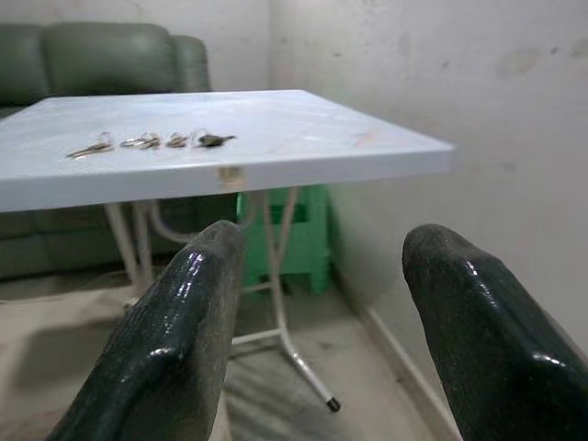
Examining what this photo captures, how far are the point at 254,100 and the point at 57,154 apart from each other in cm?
54.7

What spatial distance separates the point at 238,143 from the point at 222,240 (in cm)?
49.5

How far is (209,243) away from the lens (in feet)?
0.27

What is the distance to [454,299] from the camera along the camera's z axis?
0.07 m

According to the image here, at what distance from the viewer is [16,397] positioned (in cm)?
94.7

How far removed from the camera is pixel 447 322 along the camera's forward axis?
0.08m

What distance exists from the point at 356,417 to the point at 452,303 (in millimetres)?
975

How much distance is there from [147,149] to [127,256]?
0.42m

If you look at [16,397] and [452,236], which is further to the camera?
[16,397]

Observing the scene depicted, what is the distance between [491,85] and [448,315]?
714 millimetres

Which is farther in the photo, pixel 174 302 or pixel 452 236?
pixel 452 236

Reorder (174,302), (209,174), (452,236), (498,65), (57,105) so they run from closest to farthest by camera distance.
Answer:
1. (174,302)
2. (452,236)
3. (209,174)
4. (498,65)
5. (57,105)

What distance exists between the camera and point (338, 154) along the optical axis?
1.707 feet

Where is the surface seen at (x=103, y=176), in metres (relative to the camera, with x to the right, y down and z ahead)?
(-0.223, -0.046, 0.436)

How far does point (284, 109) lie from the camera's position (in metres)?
0.83

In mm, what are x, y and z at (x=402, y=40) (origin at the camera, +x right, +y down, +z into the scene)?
(263, -419, 886)

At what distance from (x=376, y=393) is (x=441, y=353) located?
1017 millimetres

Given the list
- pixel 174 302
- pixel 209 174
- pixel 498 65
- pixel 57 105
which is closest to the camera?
pixel 174 302

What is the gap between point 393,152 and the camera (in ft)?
1.77

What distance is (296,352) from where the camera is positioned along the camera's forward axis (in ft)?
3.29

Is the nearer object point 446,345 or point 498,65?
point 446,345

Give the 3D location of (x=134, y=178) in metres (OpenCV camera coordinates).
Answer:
(-0.190, -0.045, 0.445)

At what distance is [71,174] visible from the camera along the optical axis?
0.43m
